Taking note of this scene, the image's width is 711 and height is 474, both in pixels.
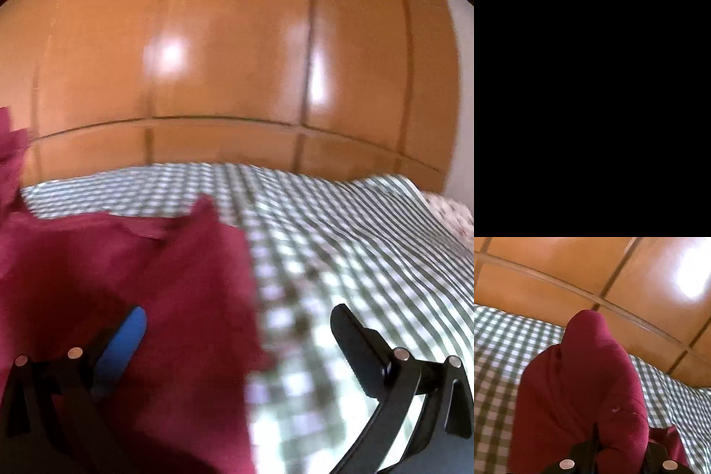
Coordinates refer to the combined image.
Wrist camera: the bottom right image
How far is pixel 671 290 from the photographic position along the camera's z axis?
22.06 inches

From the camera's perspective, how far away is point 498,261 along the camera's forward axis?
455 millimetres

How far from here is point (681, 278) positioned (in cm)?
53.9

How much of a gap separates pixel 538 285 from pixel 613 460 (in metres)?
0.531

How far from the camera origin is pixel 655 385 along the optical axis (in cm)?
55.2

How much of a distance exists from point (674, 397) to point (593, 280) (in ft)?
1.451

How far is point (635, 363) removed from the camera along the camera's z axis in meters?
0.611

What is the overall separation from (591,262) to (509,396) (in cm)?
40.7

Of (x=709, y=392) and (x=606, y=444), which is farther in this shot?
(x=709, y=392)

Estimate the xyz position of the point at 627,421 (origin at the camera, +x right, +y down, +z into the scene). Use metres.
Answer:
(0.017, 0.032, 0.091)

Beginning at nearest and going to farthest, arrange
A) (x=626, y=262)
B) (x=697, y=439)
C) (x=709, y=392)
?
(x=697, y=439)
(x=626, y=262)
(x=709, y=392)

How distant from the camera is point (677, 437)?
0.311 metres

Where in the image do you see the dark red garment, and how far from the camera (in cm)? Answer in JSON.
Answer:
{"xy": [581, 391], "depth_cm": 12.5}

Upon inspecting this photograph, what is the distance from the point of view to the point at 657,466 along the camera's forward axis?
0.229ft

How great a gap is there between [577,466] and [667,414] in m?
0.448

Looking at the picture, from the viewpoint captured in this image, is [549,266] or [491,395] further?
[549,266]

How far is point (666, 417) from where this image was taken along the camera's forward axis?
44.4 cm

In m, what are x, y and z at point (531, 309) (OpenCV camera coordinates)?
(-0.185, -0.141, 0.549)
